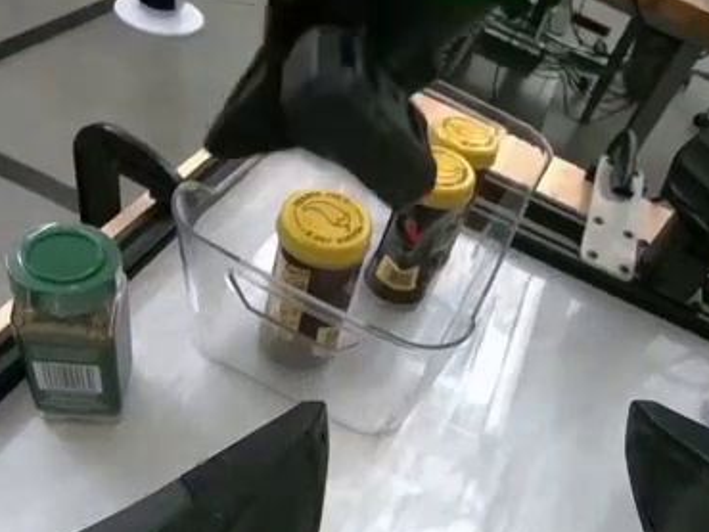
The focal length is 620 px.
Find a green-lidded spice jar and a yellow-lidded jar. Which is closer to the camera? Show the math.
Green-lidded spice jar: at (64, 263), depth ≈ 26.2 cm
Yellow-lidded jar: at (426, 224), depth ≈ 37.5 cm
Comparison: 26.2 < 37.5
Closer: green-lidded spice jar
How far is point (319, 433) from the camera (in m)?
0.096
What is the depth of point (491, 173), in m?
0.570
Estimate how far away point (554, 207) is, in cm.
56.9
